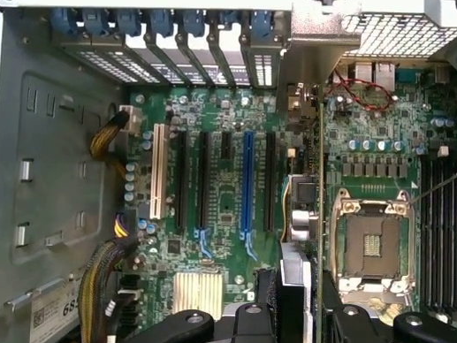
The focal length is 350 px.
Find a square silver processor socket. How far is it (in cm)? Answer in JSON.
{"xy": [370, 244], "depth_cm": 31.8}
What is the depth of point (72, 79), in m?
0.251
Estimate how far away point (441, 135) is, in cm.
32.2
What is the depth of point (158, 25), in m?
0.209
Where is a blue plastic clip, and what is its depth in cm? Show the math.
Pixel: (161, 23)
Opposite edges: (150, 24), (173, 21)
Apparent size = √((173 - 150)² + (24 - 21)²) = 23 px
Real size ≈ 1.4 cm
Depth = focal length × real size / apparent size = 350 × 1.4 / 23 = 21.3 cm
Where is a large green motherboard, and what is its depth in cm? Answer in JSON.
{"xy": [223, 226], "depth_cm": 32.3}
